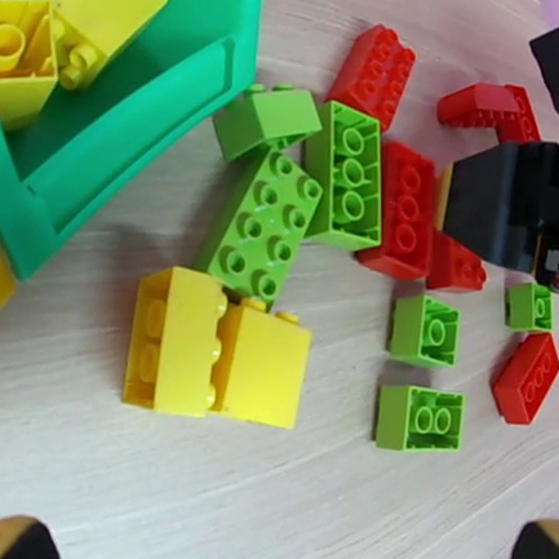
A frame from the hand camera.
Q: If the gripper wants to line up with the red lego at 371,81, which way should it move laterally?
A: Right.
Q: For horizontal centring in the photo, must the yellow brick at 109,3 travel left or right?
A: Right.
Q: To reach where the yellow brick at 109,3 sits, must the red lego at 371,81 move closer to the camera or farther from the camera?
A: Closer.
